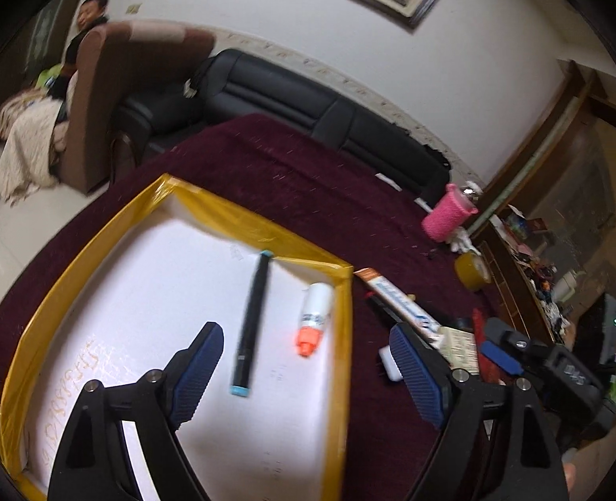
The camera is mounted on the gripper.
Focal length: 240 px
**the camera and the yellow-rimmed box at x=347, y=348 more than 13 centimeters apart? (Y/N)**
Y.

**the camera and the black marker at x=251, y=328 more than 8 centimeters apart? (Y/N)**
Y.

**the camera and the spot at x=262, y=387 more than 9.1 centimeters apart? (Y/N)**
Y.

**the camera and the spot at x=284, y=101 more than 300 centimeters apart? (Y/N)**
N.

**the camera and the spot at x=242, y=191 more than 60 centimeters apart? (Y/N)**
N.

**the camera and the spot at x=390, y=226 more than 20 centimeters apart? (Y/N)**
Y.

